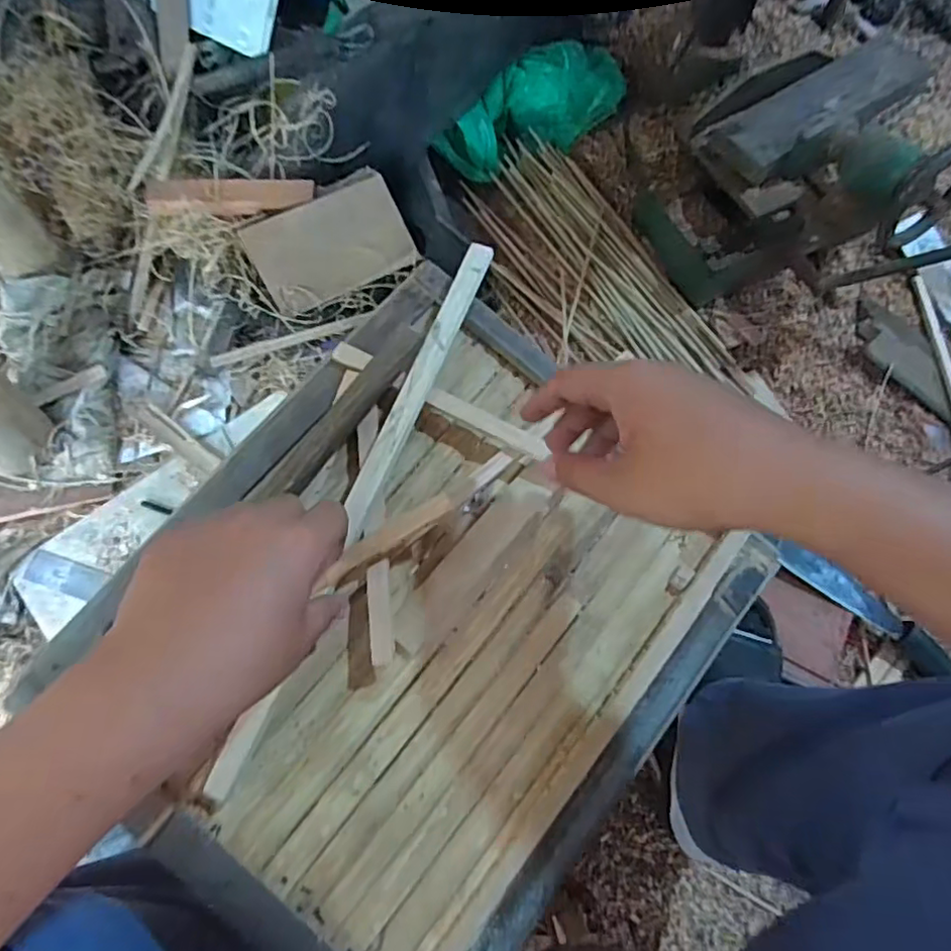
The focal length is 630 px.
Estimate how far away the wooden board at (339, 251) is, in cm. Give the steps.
Opposite edges: (260, 279), (400, 213)
Real size ≈ 20.4 cm
Size in the image = sqrt((400 - 260)^2 + (279 - 213)^2) = 155 px
Depth = focal length * real size / size in the image = 630 * 20.4 / 155 = 82.9 cm
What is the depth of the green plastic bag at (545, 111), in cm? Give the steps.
Opposite edges: (457, 171), (609, 52)
Real size ≈ 27.5 cm
Size in the image = sqrt((609 - 457)^2 + (171 - 52)^2) = 193 px
Depth = focal length * real size / size in the image = 630 * 27.5 / 193 = 89.8 cm
